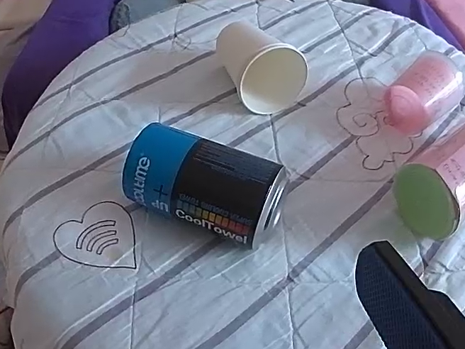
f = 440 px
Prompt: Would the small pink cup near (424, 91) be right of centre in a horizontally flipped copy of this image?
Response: No

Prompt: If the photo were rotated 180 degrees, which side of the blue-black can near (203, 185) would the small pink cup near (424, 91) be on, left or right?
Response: Left

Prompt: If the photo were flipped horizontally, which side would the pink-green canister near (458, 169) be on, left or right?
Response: Left

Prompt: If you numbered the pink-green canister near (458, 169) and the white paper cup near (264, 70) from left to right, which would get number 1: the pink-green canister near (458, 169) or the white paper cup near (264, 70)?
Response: The white paper cup

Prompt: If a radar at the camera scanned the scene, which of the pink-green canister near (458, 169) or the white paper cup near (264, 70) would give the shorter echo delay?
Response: The pink-green canister

